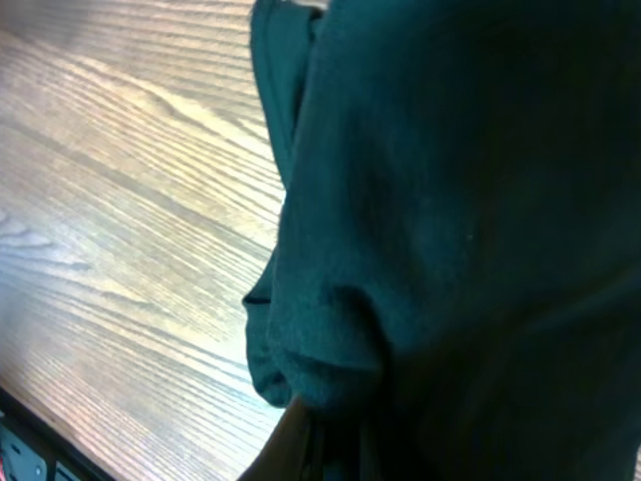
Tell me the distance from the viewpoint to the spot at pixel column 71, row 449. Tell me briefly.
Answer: 17.9 in.
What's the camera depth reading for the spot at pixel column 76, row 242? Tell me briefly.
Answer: Approximately 15.1 in.
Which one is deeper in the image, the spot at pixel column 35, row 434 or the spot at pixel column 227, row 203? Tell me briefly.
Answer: The spot at pixel column 35, row 434 is the more distant one.
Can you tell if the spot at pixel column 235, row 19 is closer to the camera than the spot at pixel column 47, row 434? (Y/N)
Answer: Y
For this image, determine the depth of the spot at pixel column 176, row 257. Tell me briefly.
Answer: Roughly 13.0 in from the viewpoint.
